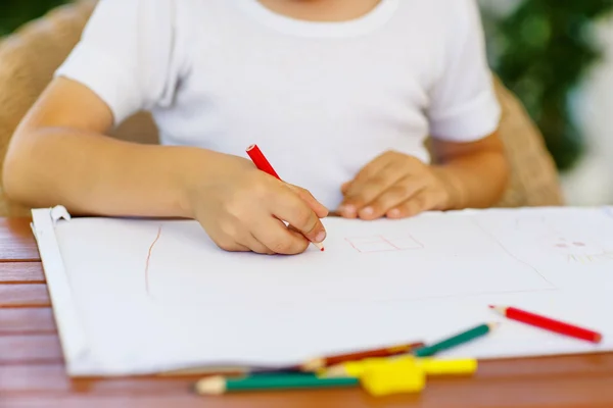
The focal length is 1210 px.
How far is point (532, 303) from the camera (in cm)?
79.3
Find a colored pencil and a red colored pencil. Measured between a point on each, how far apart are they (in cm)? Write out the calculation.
Colored pencil: at (270, 384), depth ≈ 67.4 cm
Red colored pencil: at (548, 323), depth ≈ 75.5 cm
Gap across the image ≈ 17.3 cm
Depth gap = 75.5 - 67.4 = 8.1 cm
Straight-line distance = sqrt(gap across the image^2 + depth gap^2) = sqrt(17.3^2 + 8.1^2) = 19.1 cm
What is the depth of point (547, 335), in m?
0.750
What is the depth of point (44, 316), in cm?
75.8
